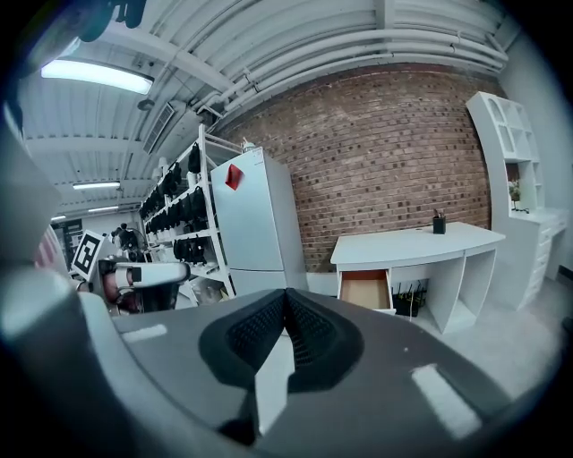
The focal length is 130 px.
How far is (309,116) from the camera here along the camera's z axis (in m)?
1.22

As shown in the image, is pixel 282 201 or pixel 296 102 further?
pixel 296 102

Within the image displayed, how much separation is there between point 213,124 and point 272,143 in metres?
1.03

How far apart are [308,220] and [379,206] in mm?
704

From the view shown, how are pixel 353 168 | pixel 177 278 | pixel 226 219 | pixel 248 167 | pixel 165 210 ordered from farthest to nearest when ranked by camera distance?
1. pixel 165 210
2. pixel 353 168
3. pixel 226 219
4. pixel 248 167
5. pixel 177 278

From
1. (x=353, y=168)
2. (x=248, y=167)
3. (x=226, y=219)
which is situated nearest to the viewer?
(x=248, y=167)

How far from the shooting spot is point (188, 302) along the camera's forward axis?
65.18 inches

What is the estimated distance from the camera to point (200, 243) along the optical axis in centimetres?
114.7

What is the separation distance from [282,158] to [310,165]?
336 millimetres

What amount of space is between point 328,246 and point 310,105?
5.090 feet

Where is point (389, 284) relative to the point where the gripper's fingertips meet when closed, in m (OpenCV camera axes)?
(0.595, 0.299, 0.511)

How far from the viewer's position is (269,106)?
1.38 meters

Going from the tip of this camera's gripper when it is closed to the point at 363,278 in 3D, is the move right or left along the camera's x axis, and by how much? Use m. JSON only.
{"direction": "right", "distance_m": 0.541}

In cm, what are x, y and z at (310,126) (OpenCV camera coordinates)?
(25.8, -101.2, 123.3)

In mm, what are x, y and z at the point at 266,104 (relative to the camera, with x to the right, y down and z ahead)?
(-248, -1516, 1389)

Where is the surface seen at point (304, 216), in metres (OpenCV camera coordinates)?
(0.202, -0.059, 1.410)

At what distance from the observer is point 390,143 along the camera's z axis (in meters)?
0.95

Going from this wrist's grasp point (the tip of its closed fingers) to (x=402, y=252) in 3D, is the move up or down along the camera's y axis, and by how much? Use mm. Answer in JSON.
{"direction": "down", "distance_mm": 124}

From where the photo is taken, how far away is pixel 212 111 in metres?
1.34

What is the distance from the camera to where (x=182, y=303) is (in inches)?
65.52

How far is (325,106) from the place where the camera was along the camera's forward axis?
1.12 m

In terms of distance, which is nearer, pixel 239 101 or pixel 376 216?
pixel 376 216

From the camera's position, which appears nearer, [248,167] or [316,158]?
[248,167]

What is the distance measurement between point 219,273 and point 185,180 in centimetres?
106.4

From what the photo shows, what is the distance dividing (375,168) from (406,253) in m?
0.82

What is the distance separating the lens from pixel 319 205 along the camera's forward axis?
132.9 centimetres

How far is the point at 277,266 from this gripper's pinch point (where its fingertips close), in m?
0.83
